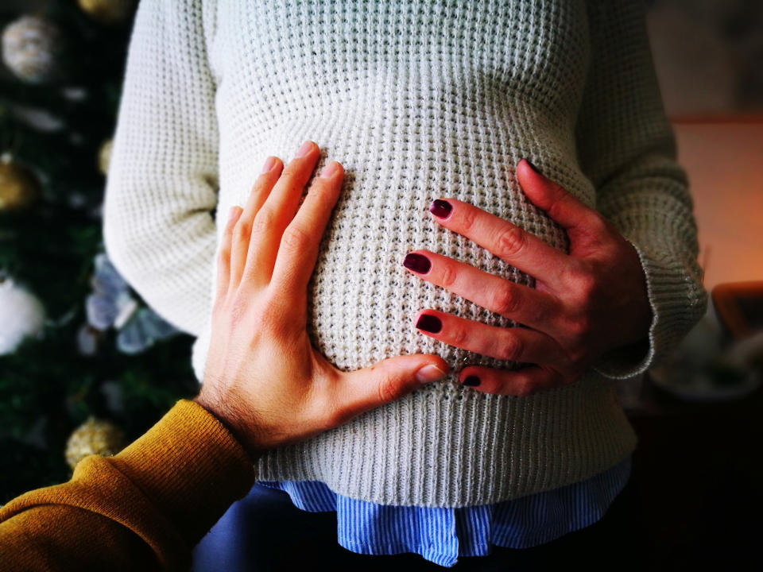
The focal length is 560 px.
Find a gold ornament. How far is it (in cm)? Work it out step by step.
Pixel: (94, 441)
Edges: (66, 450), (122, 430)
Apparent span = √((122 - 66)² + (450 - 430)²) = 59 px
True span ≈ 6.5 cm
Depth = focal length · true span / apparent span = 560 · 6.5 / 59 = 61.7 cm
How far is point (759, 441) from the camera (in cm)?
84.1
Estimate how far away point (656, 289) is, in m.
0.369
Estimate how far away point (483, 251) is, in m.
0.331
